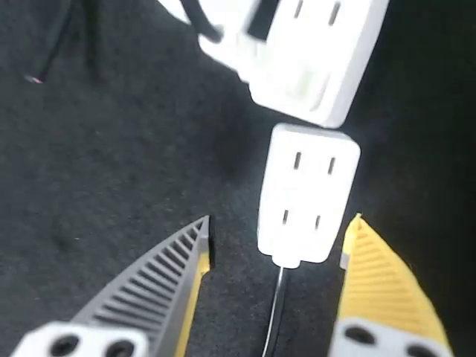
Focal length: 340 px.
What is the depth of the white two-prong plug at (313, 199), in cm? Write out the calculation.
Real size ≈ 2.9 cm
Opposite edges: (262, 190), (345, 206)
Size in pixels = √((345 - 262)² + (206 - 190)²) = 85 px
Distance from the camera = focal length × real size / size in pixels = 340 × 2.9 / 85 = 11.6 cm
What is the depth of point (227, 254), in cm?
14.1
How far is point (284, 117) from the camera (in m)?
0.12
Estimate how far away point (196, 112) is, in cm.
12.5
